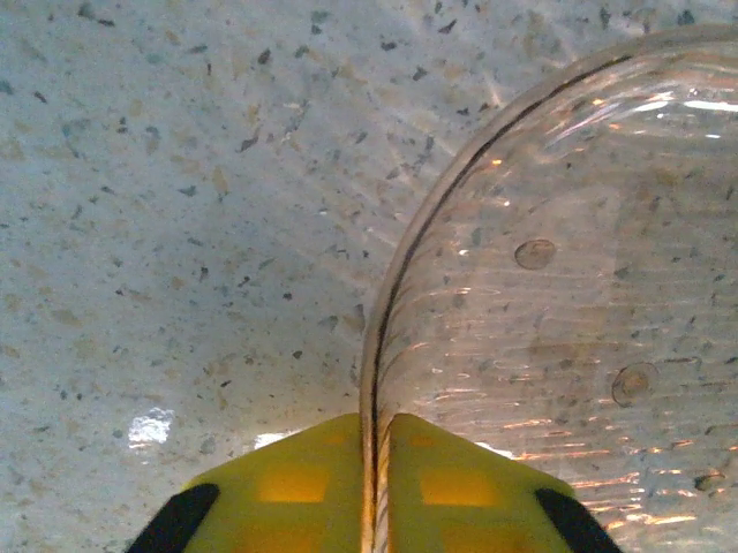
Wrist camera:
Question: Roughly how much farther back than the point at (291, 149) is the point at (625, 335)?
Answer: About 25 mm

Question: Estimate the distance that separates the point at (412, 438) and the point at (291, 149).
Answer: About 55 mm

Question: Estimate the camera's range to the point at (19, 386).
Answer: About 84 mm

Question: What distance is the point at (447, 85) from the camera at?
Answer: About 79 mm

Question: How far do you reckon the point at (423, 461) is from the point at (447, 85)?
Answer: About 64 mm

